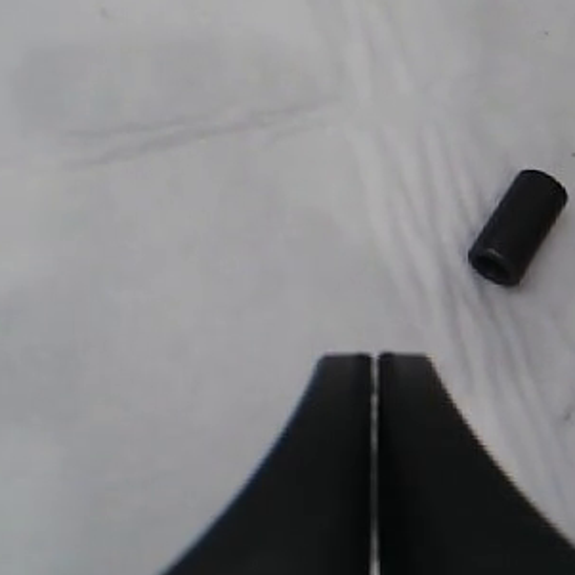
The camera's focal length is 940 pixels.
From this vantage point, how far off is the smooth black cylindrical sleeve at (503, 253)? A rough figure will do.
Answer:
28cm.
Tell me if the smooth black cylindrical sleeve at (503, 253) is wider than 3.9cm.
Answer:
No.
